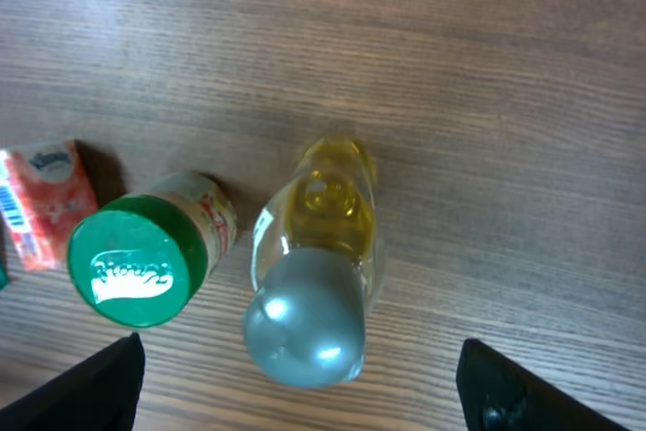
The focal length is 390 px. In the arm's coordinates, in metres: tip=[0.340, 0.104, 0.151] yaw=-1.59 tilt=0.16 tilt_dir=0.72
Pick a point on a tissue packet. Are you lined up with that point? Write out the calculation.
Tissue packet: pixel (41, 196)
Going straight down, the gripper lands at: (299, 355)
Error right in the image ≈ -0.168 m
Error up in the image ≈ 0.001 m
Image right, in the arm's axes = (cos(yaw), sin(yaw)) = (cos(-1.59), sin(-1.59)) = (-0.019, -1.000)
Image up, in the arm's axes = (-sin(yaw), cos(yaw)) = (1.000, -0.019)
Move = error right * image right + error up * image up = -0.168 * (-0.019, -1.000) + 0.001 * (1.000, -0.019) = (0.004, 0.168) m
Target = tip + move = (0.340, 0.104) + (0.004, 0.168) = (0.344, 0.272) m
Length of the move = sqrt(0.004^2 + 0.168^2) = 0.168 m
Lined up (within 0.02 m)? 0.168 >= 0.02, so no
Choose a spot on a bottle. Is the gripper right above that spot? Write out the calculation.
Bottle: pixel (316, 275)
Going straight down, the gripper lands at: (299, 355)
Error right in the image ≈ 0.003 m
Error up in the image ≈ 0.017 m
Image right, in the arm's axes = (cos(yaw), sin(yaw)) = (cos(-1.59), sin(-1.59)) = (-0.019, -1.000)
Image up, in the arm's axes = (-sin(yaw), cos(yaw)) = (1.000, -0.019)
Move = error right * image right + error up * image up = 0.003 * (-0.019, -1.000) + 0.017 * (1.000, -0.019) = (0.017, -0.003) m
Target = tip + move = (0.340, 0.104) + (0.017, -0.003) = (0.357, 0.101) m
Length of the move = sqrt(0.017^2 + (-0.003)^2) = 0.017 m
Lined up (within 0.02 m)? 0.017 < 0.02, so yes
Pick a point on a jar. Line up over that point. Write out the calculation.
Jar: pixel (142, 263)
Going straight down, the gripper lands at: (299, 355)
Error right in the image ≈ -0.086 m
Error up in the image ≈ -0.019 m, ignoring height (the point only appears above the landing spot because of the viewpoint)
Image right, in the arm's axes = (cos(yaw), sin(yaw)) = (cos(-1.59), sin(-1.59)) = (-0.019, -1.000)
Image up, in the arm's axes = (-sin(yaw), cos(yaw)) = (1.000, -0.019)
Move = error right * image right + error up * image up = -0.086 * (-0.019, -1.000) + (-0.019) * (1.000, -0.019) = (-0.017, 0.086) m
Target = tip + move = (0.340, 0.104) + (-0.017, 0.086) = (0.323, 0.190) m
Length of the move = sqrt((-0.017)^2 + 0.086^2) = 0.088 m
Already lined up (within 0.02 m)? 0.088 >= 0.02, so no
